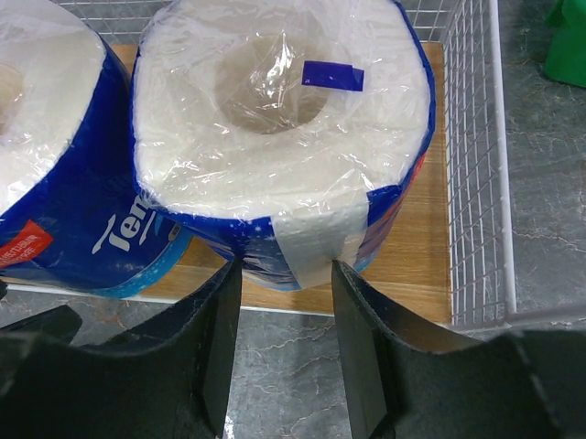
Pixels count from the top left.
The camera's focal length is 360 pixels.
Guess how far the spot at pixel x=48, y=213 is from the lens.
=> 11.9 centimetres
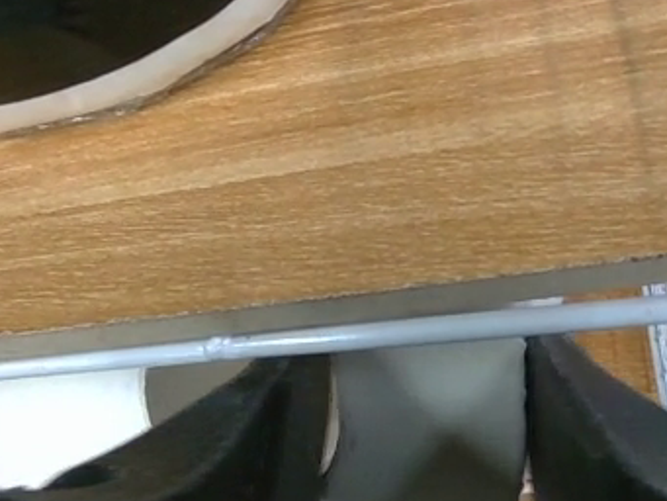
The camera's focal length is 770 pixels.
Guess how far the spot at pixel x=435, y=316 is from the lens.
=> 9.5 centimetres
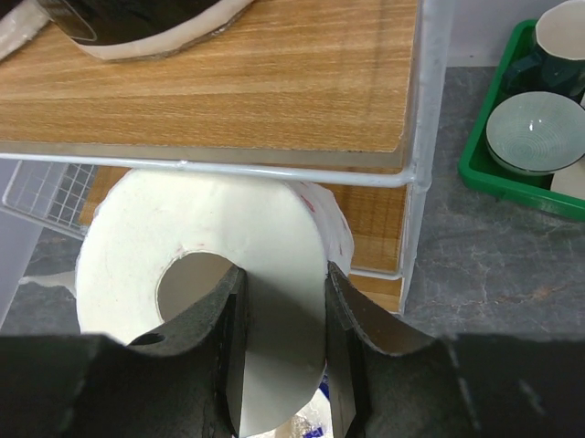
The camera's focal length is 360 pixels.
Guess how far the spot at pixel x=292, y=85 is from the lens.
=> 10.2 centimetres
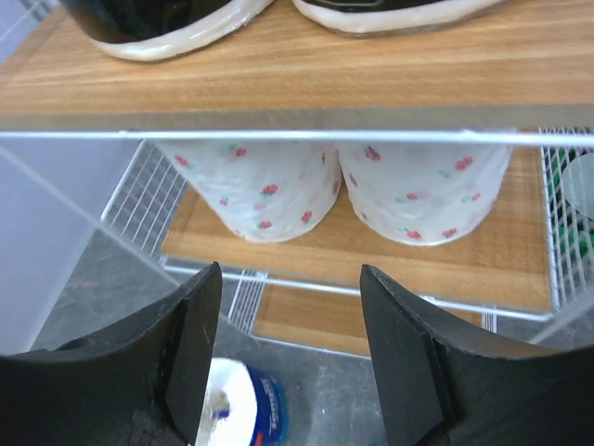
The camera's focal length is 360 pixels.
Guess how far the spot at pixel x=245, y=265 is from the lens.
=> 28.4 centimetres
